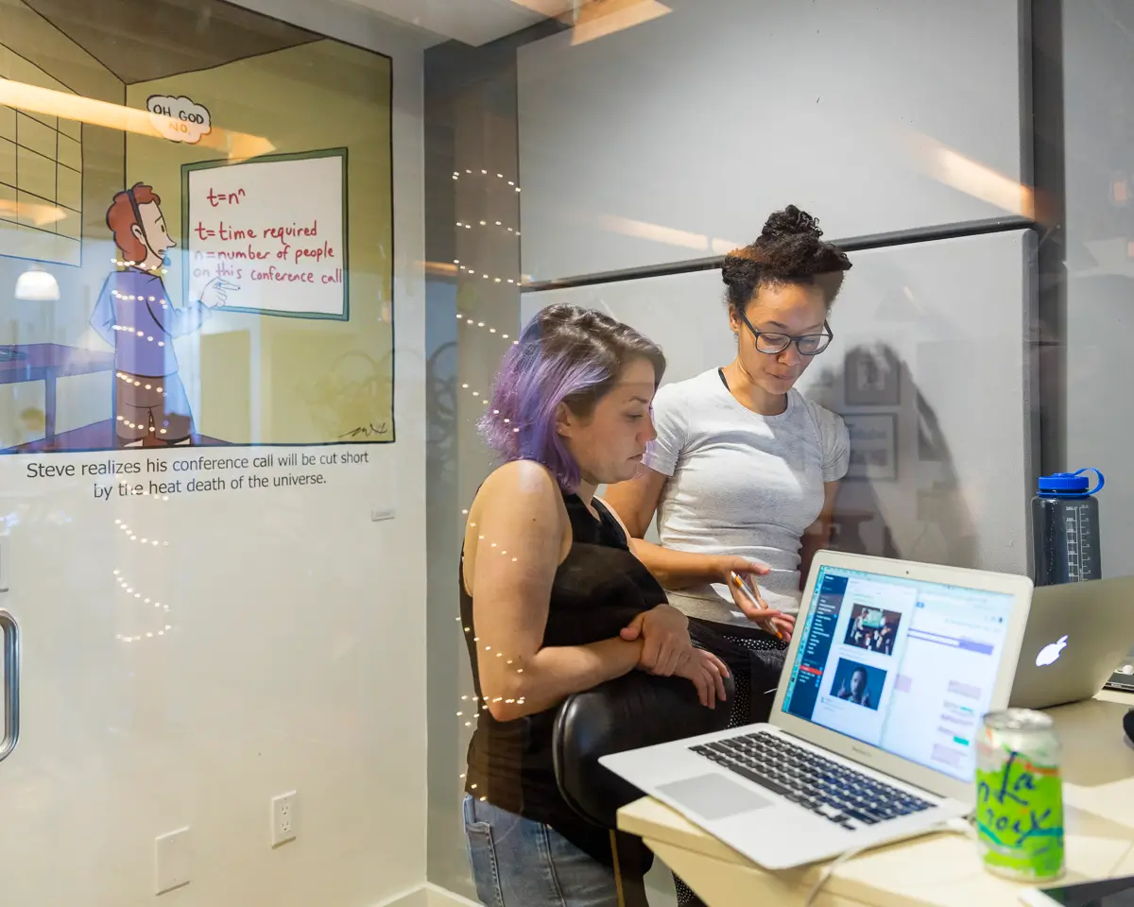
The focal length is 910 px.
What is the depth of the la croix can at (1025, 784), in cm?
98.1
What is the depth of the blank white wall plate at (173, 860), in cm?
192.7
